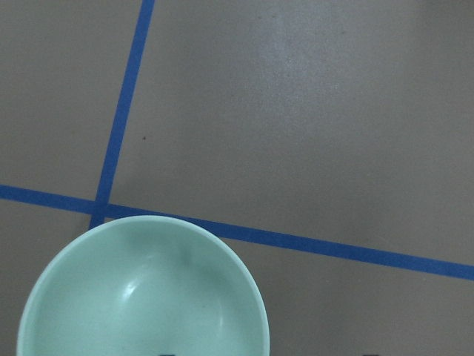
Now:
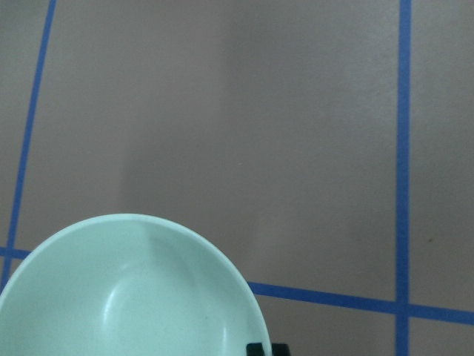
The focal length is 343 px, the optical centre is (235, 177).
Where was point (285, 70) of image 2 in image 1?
out of view
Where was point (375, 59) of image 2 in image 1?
out of view
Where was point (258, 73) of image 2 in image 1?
out of view
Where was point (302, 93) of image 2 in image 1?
out of view
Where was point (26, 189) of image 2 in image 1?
out of view
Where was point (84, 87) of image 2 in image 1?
out of view
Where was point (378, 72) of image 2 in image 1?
out of view
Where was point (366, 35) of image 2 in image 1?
out of view
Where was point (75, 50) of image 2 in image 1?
out of view
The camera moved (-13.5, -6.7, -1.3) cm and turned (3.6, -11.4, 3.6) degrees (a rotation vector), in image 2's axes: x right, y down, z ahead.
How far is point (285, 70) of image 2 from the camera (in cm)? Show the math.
Match in image 1: out of view, so can't triangulate
Depth ≈ 32.8 cm
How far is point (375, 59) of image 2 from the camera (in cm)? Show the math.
Match in image 1: out of view, so can't triangulate
Depth ≈ 31.2 cm
